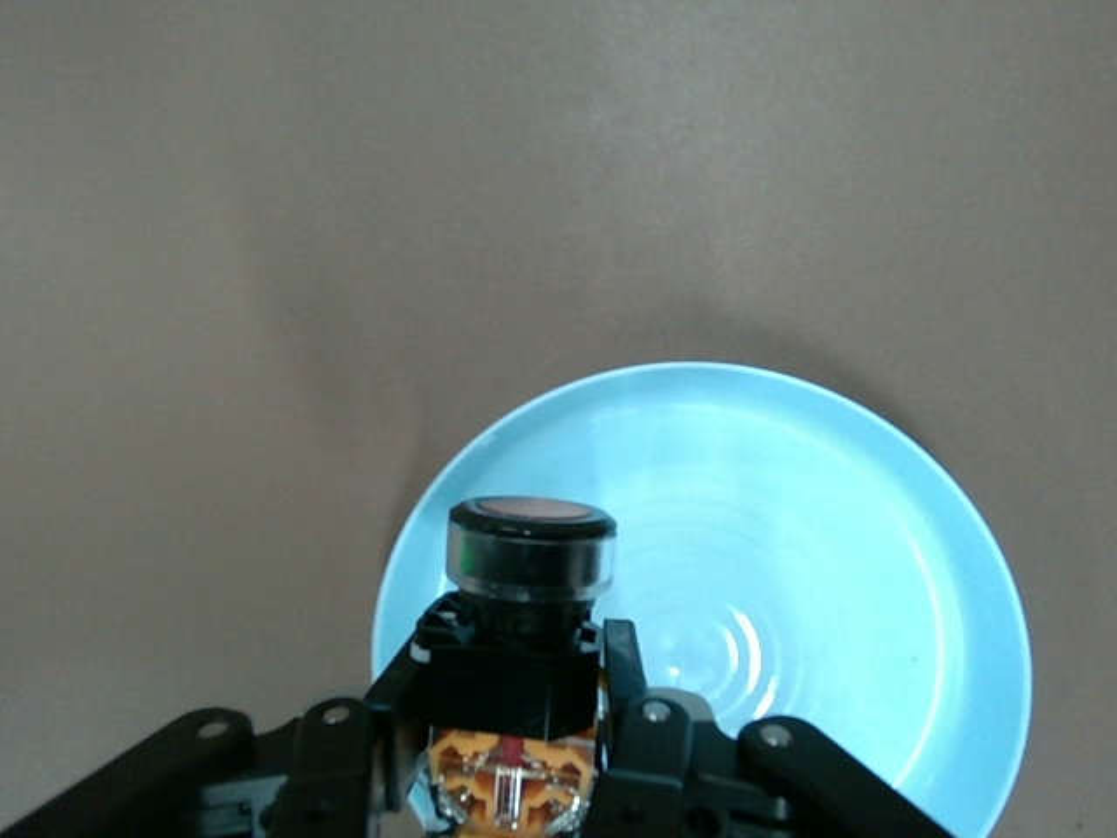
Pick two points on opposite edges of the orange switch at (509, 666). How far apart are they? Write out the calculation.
Actual span ≈ 3.7 cm
Edge pixels: (416, 660), (599, 673)
Span in pixels = √((599 - 416)² + (673 - 660)²) = 183 px
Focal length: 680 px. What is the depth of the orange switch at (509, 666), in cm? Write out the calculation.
Depth = focal length · actual span / span in pixels = 680 · 3.7 / 183 = 13.7 cm
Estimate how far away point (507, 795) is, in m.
0.132
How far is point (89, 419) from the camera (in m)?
0.224
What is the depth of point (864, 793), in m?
0.095
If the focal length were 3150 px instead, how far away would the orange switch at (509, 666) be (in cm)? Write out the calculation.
Depth = focal length · actual span / span in pixels = 3150 · 3.7 / 183 = 63.7 cm
